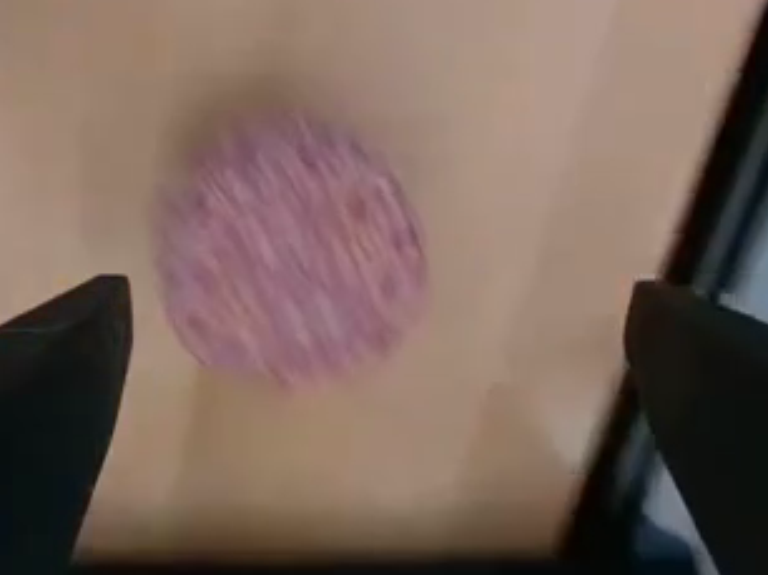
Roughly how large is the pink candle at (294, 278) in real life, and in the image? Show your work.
Real size ≈ 7.1 cm
Opposite edges: (259, 109), (316, 381)
Size in pixels = sqrt((316 - 259)^2 + (381 - 109)^2) = 278 px
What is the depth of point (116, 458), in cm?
23.9
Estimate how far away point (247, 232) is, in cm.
18.0
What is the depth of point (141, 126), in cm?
20.7
